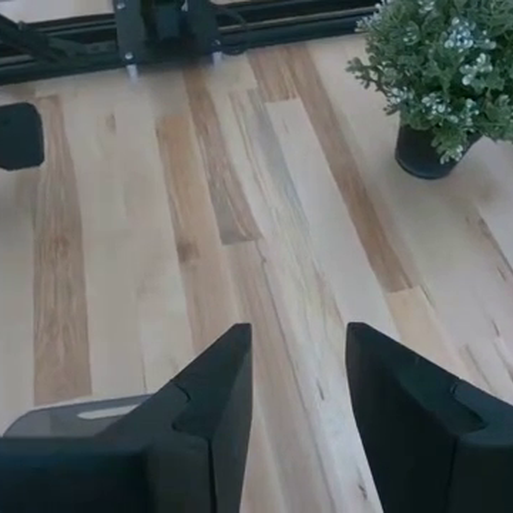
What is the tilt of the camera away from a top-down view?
31 degrees
